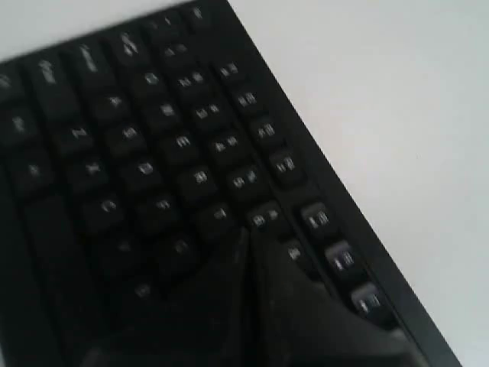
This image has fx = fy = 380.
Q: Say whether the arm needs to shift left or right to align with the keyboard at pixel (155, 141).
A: The keyboard at pixel (155, 141)? left.
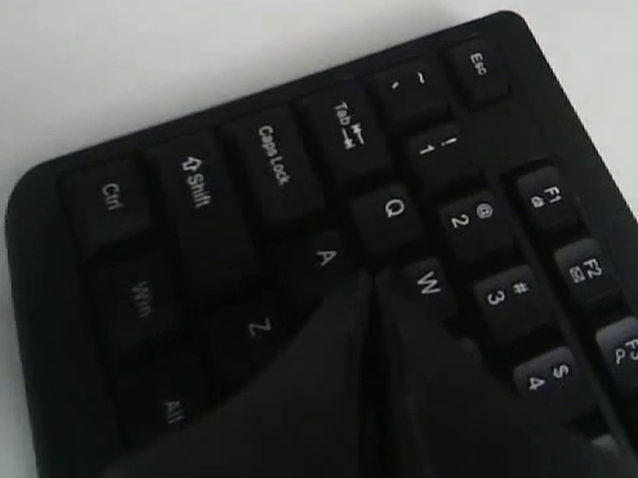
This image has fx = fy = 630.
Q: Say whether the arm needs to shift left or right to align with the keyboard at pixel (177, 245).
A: The keyboard at pixel (177, 245)? left.
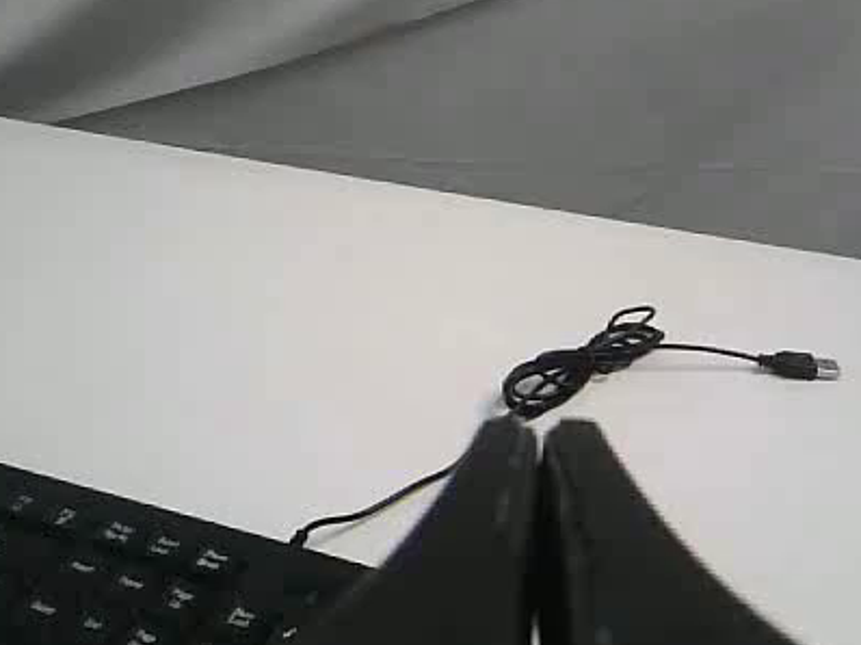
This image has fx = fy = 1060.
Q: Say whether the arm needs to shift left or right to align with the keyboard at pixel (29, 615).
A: The keyboard at pixel (29, 615)? left.
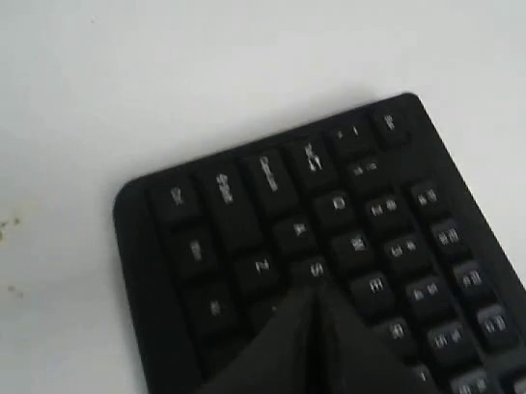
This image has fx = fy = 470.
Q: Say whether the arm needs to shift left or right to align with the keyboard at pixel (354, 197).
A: The keyboard at pixel (354, 197)? right.
